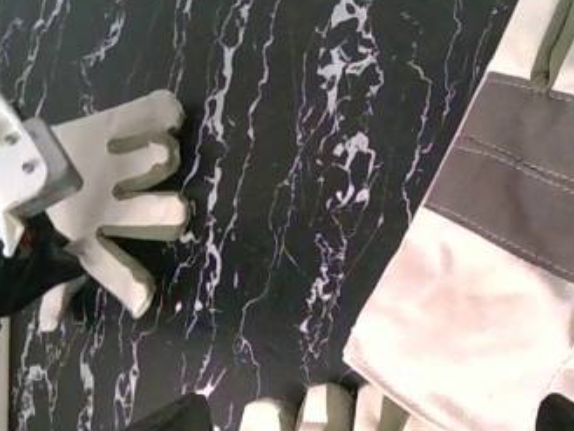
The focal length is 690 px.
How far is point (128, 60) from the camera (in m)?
0.53
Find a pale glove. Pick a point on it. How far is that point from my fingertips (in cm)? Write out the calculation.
Where the fingertips would meet: at (373, 408), depth ~ 14.9 cm
Pale glove: at (123, 149), depth ~ 45.4 cm
Ahead = object depth - fingertip depth = 45.4 - 14.9 = 30.5 cm
Right of the fingertips ~ -17.2 cm
Down from the fingertips ~ -13.2 cm
Distance = sqrt(ahead**2 + right**2 + down**2) = sqrt(30.5**2 + (-17.2)**2 + (-13.2)**2) = 37.4 cm
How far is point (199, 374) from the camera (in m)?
0.45
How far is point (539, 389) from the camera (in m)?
0.29
